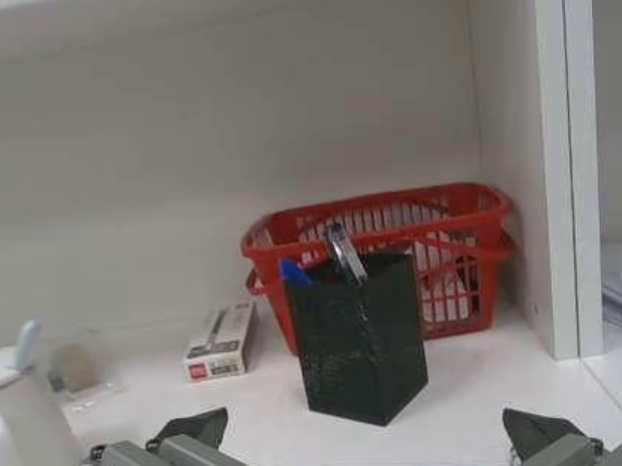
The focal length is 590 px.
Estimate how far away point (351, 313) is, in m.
0.405
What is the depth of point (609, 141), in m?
0.645
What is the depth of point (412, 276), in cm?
44.6
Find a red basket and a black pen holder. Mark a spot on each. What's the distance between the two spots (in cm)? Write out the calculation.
Red basket: at (442, 244), depth ~ 49.6 cm
Black pen holder: at (354, 334), depth ~ 41.0 cm
Gap in the image plane ~ 10.3 cm
Depth gap = 49.6 - 41.0 = 8.6 cm
Distance = sqrt(gap in the image plane**2 + depth gap**2) = sqrt(10.3**2 + 8.6**2) = 13.4 cm
